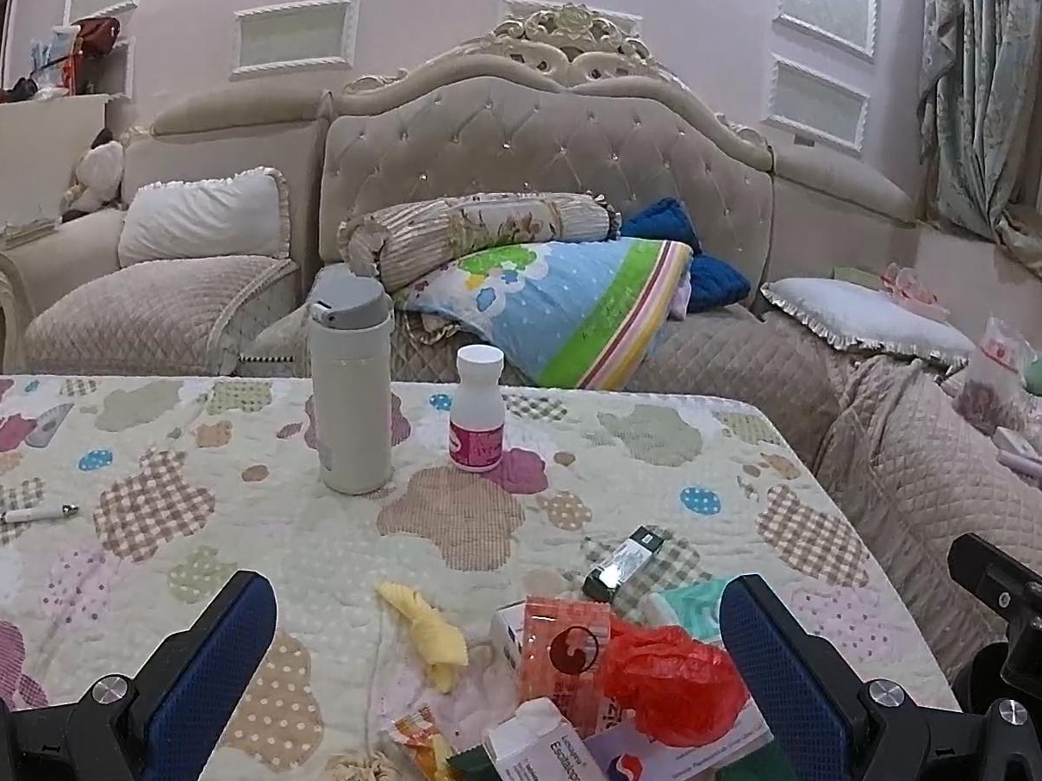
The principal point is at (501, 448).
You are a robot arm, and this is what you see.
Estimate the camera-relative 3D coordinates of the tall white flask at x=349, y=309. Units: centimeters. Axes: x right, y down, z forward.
(-10.4, -8.8, 35.4)
